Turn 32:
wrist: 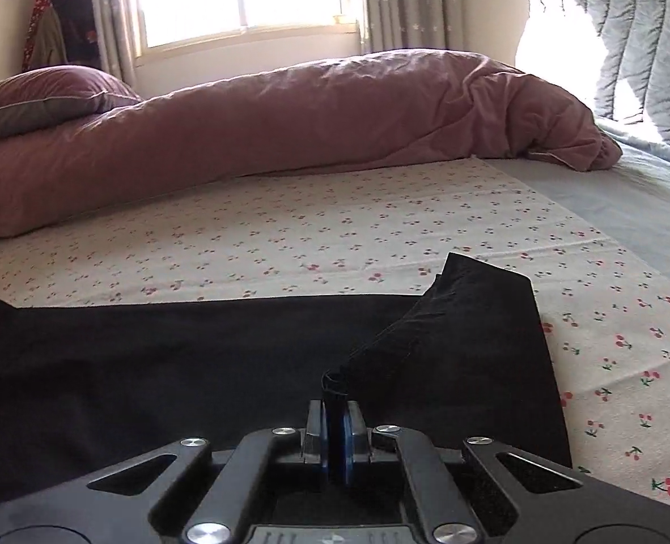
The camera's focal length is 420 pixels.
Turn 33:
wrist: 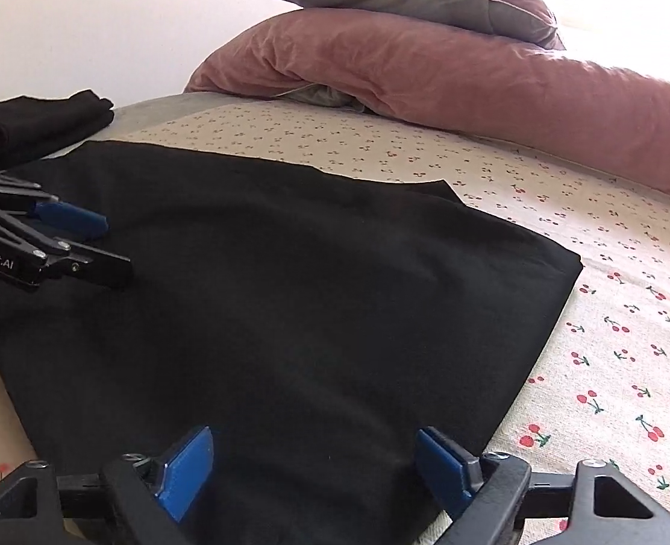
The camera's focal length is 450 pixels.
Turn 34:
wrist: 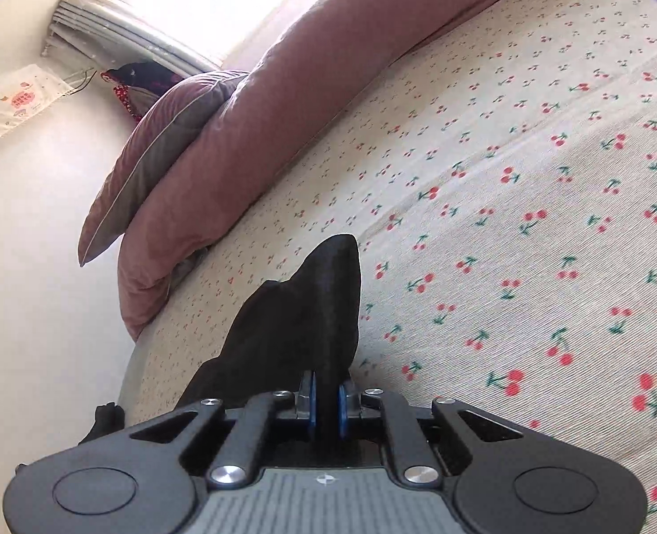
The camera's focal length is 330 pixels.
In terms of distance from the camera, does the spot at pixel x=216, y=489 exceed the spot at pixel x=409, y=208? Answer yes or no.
No.
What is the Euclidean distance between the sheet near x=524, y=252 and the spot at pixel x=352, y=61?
Close to 448 mm.
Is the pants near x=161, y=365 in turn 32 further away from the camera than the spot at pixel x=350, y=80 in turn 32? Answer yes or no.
No.
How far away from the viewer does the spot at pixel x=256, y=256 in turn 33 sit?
Depth: 263 mm.
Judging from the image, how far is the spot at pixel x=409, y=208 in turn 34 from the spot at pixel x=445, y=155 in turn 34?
58 mm or so.
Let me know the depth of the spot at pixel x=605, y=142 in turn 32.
It's 682 mm away.
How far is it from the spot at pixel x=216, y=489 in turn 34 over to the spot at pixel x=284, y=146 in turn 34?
They're about 548 mm apart.
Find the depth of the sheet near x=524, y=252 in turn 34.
Estimated at 153 mm.
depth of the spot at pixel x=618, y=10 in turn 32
879 mm or so.
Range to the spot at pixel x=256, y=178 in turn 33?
351 mm.
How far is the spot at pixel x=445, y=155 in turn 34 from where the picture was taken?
That's 249 mm.
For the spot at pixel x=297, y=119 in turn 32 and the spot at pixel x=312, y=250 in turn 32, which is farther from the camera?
The spot at pixel x=297, y=119 in turn 32 is the farther one.
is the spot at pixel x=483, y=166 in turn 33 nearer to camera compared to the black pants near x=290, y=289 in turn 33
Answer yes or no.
No.
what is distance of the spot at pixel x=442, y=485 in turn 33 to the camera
It's 102 mm away.
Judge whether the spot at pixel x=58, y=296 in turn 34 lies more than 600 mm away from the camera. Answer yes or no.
Yes.
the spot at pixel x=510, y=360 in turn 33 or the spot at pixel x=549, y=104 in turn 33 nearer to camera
Looks like the spot at pixel x=510, y=360 in turn 33.
